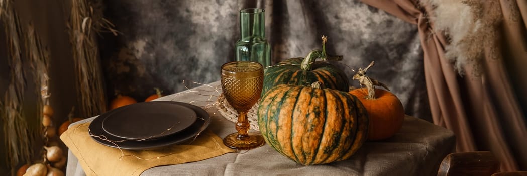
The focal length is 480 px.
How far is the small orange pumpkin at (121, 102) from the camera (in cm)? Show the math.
Edge pixels: (110, 108), (136, 100)
Actual span ≈ 13.8 cm
Span in pixels = √((136 − 110)² + (108 − 100)²) = 27 px
Distance = focal length × actual span / span in pixels = 480 × 13.8 / 27 = 245.3 cm
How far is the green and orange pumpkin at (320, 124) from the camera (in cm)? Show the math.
Edge pixels: (258, 123), (368, 123)
Actual span ≈ 20.7 cm
Span in pixels = 368 − 258 = 110 px
Distance = focal length × actual span / span in pixels = 480 × 20.7 / 110 = 90.3 cm
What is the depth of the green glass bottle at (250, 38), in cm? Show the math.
Edge pixels: (253, 7), (253, 61)
Actual span ≈ 15.9 cm
Span in pixels = 61 − 7 = 54 px
Distance = focal length × actual span / span in pixels = 480 × 15.9 / 54 = 141.3 cm
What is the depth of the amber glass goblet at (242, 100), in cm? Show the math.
Edge pixels: (241, 61), (243, 149)
Actual span ≈ 18.9 cm
Span in pixels = √((243 − 241)² + (149 − 61)²) = 88 px
Distance = focal length × actual span / span in pixels = 480 × 18.9 / 88 = 103.1 cm
